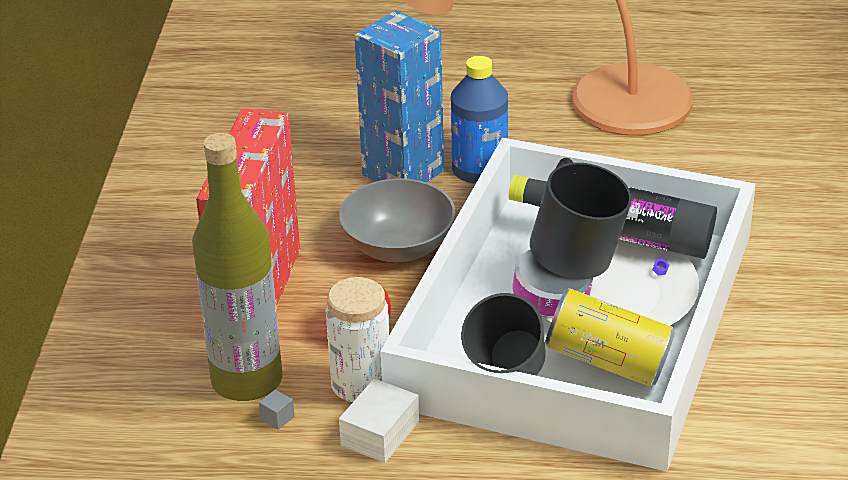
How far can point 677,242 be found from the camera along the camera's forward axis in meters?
1.941

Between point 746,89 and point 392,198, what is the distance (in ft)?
1.715

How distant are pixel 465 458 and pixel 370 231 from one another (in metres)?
0.382

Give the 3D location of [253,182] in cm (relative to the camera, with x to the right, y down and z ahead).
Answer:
(-17.5, -5.9, 181.0)

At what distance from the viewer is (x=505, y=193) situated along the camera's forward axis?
207.7cm

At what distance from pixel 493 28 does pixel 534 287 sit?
0.637 m

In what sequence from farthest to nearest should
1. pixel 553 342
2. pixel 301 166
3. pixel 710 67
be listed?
pixel 710 67, pixel 301 166, pixel 553 342

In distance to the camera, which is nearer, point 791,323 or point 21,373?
point 791,323

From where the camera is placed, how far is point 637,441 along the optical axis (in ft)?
5.655

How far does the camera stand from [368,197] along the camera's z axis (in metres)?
2.050

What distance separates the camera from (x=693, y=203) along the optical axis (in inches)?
76.72

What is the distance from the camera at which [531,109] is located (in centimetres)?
225.0

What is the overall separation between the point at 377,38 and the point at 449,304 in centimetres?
32.2

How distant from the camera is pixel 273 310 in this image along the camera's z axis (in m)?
1.791

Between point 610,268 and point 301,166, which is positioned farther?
point 301,166

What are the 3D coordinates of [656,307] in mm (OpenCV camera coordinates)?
(254, 74, 1920)

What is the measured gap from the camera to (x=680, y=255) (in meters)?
1.970
